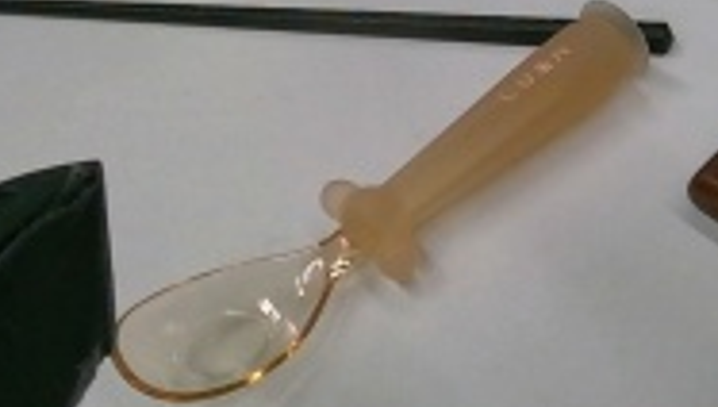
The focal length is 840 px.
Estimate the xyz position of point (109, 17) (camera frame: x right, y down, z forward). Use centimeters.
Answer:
(-7.5, -5.7, 25.6)

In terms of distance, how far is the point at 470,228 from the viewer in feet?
0.57

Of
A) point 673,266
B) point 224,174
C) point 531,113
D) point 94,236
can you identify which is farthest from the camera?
point 224,174

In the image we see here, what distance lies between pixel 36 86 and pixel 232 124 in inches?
2.67

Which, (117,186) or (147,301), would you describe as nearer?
(147,301)

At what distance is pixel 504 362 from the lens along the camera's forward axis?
154 millimetres

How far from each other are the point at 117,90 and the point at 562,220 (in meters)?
0.13

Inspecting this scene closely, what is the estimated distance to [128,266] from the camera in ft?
0.63

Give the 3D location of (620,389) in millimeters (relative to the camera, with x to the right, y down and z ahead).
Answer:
(46, 32, 145)

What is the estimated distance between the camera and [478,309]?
0.534 ft

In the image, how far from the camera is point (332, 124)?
20.4cm

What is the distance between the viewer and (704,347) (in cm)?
14.6

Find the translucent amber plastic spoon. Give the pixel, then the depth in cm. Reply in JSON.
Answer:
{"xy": [382, 228], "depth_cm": 17.2}

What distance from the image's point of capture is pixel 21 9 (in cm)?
26.9

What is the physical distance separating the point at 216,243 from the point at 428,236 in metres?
0.05

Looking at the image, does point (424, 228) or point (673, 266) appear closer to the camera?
point (673, 266)

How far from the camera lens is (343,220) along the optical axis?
0.18m
